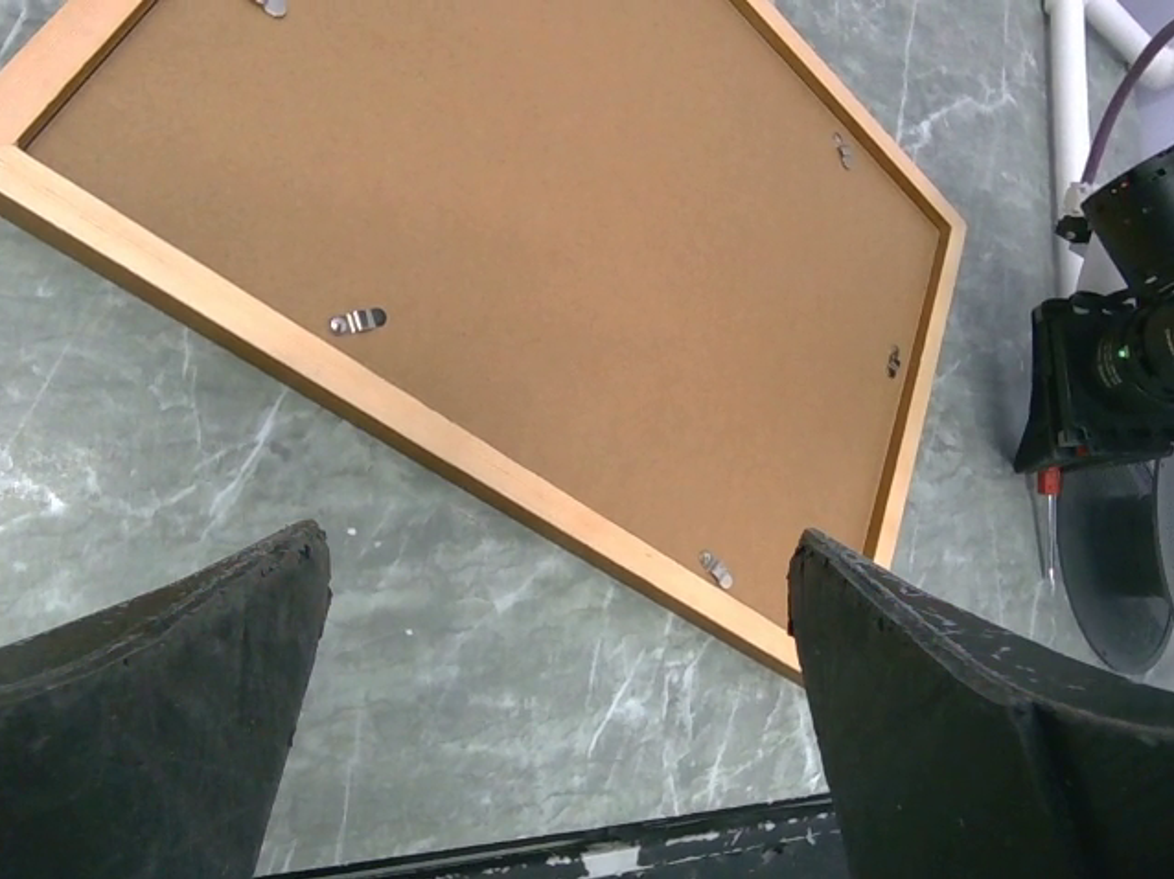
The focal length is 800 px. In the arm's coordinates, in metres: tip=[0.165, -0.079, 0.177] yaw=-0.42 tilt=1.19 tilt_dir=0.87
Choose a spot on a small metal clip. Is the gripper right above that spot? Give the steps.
Small metal clip: at (361, 320)
Where the gripper would land: (304, 572)
Offset right in the image ≈ 0.010 m
Offset up in the image ≈ 0.093 m
Image right, in the arm's axes = (cos(yaw), sin(yaw)) = (cos(-0.42), sin(-0.42)) = (0.913, -0.408)
Image up, in the arm's axes = (-sin(yaw), cos(yaw)) = (0.408, 0.913)
Move = offset right × image right + offset up × image up = 0.010 × (0.913, -0.408) + 0.093 × (0.408, 0.913) = (0.047, 0.081) m
New position = tip + move = (0.165, -0.079) + (0.047, 0.081) = (0.212, 0.002) m
Distance to move = √(0.047² + 0.081²) = 0.094 m
Lined up (within 0.02 m)? 0.094 ≥ 0.02, so no
